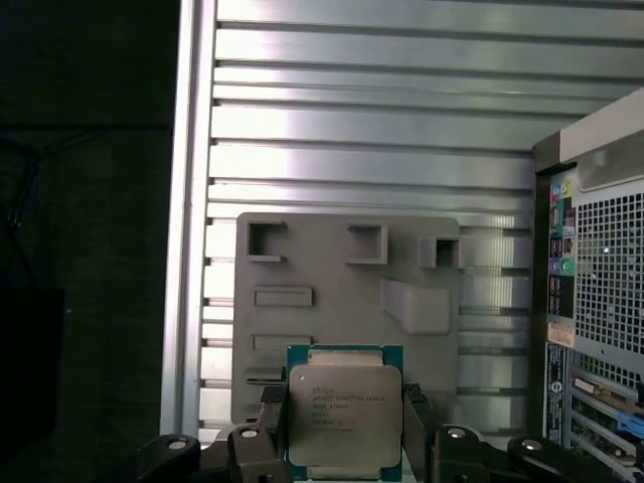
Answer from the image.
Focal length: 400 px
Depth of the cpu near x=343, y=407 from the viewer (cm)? 14.9
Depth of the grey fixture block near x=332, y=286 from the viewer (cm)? 38.8
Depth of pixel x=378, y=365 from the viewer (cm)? 15.3
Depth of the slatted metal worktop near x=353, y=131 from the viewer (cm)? 40.0
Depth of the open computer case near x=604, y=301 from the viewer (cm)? 30.6
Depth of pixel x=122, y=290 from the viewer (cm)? 123.1
